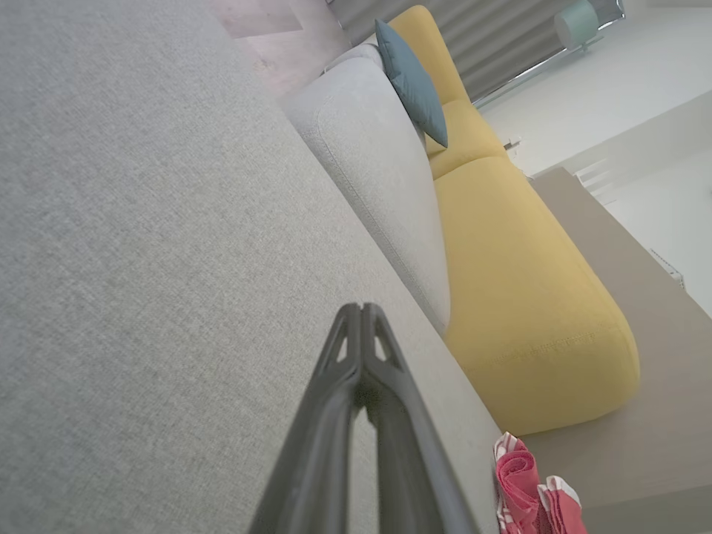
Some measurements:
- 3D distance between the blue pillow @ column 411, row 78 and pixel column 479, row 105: 2090 mm
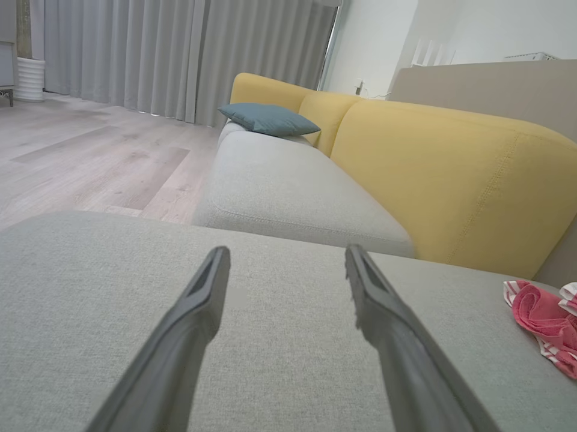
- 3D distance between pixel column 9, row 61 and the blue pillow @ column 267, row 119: 2214 mm
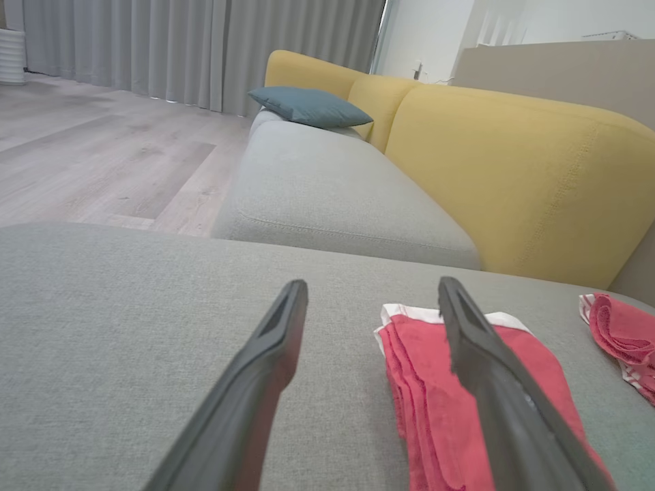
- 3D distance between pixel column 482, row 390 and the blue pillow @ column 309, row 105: 1734 mm
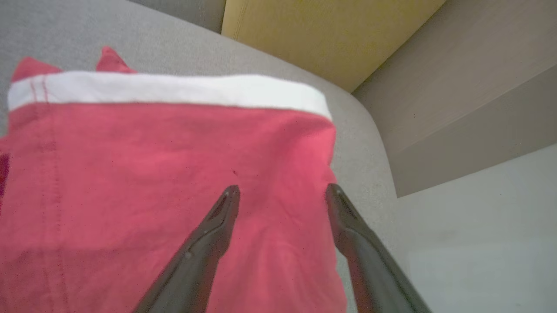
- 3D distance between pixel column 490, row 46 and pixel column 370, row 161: 219 mm
